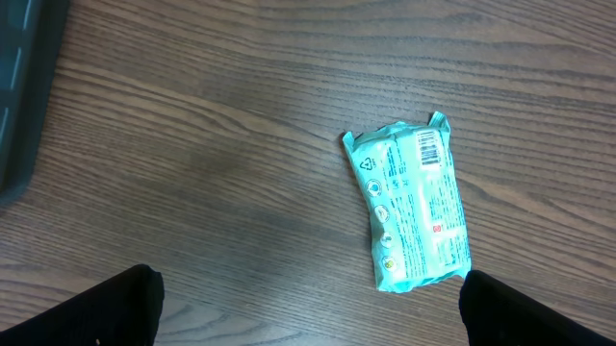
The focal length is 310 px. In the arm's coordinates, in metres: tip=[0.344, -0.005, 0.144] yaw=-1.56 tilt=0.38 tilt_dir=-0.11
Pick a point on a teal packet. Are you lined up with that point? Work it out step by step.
Teal packet: at (400, 159)
Spot straight below the gripper: (297, 200)
Error right in the image: about 0.072 m
Error up in the image: about 0.035 m
Image right, in the arm's axes = (cos(yaw), sin(yaw)) = (cos(-1.56), sin(-1.56)) = (0.011, -1.000)
Image up, in the arm's axes = (-sin(yaw), cos(yaw)) = (1.000, 0.011)
Move = error right * image right + error up * image up = 0.072 * (0.011, -1.000) + 0.035 * (1.000, 0.011) = (0.036, -0.072) m
Goal = tip + move = (0.344, -0.005) + (0.036, -0.072) = (0.380, -0.077) m
Distance to move = sqrt(0.036^2 + (-0.072)^2) = 0.080 m
Lined up (within 0.02 m)? 0.080 >= 0.02, so no
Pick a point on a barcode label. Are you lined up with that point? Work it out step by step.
Barcode label: at (426, 137)
Spot straight below the gripper: (297, 200)
Error right in the image: about 0.092 m
Error up in the image: about 0.050 m
Image right, in the arm's axes = (cos(yaw), sin(yaw)) = (cos(-1.56), sin(-1.56)) = (0.011, -1.000)
Image up, in the arm's axes = (-sin(yaw), cos(yaw)) = (1.000, 0.011)
Move = error right * image right + error up * image up = 0.092 * (0.011, -1.000) + 0.050 * (1.000, 0.011) = (0.051, -0.091) m
Goal = tip + move = (0.344, -0.005) + (0.051, -0.091) = (0.395, -0.096) m
Distance to move = sqrt(0.051^2 + (-0.091)^2) = 0.104 m
Lined up (within 0.02 m)? 0.104 >= 0.02, so no
